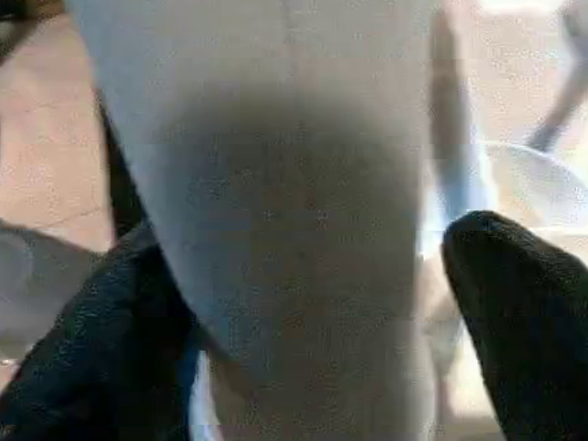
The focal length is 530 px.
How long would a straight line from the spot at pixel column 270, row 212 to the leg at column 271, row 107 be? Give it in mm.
16 mm.
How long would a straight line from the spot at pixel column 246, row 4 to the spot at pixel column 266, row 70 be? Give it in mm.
8 mm.
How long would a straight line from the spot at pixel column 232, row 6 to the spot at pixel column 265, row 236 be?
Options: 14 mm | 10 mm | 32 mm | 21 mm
32 mm
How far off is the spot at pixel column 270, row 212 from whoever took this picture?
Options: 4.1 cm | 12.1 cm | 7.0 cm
7.0 cm
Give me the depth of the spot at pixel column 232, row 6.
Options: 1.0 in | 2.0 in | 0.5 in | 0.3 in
2.0 in
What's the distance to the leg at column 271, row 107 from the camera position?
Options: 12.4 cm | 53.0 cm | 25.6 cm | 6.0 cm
6.0 cm
